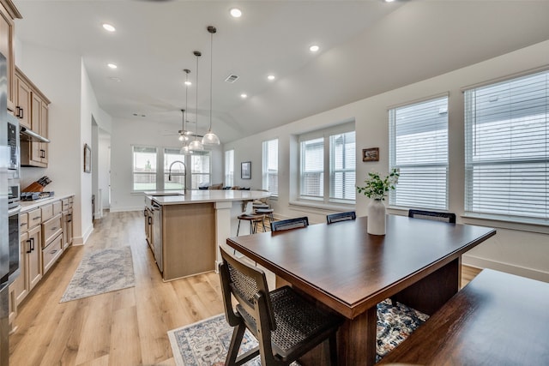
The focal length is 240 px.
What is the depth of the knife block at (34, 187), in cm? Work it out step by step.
Endpoints: (21, 190), (43, 189)
Physical size: about 31.0 cm
Size in pixels = sqrt((43 - 21)^2 + (190 - 189)^2) = 22 px
Distance from the camera = focal length * physical size / size in pixels = 240 * 31.0 / 22 = 338.2 cm
